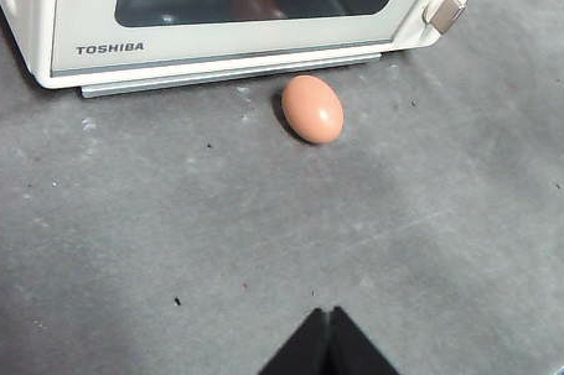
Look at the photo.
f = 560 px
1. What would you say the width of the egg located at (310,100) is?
46 mm
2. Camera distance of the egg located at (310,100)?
428 mm
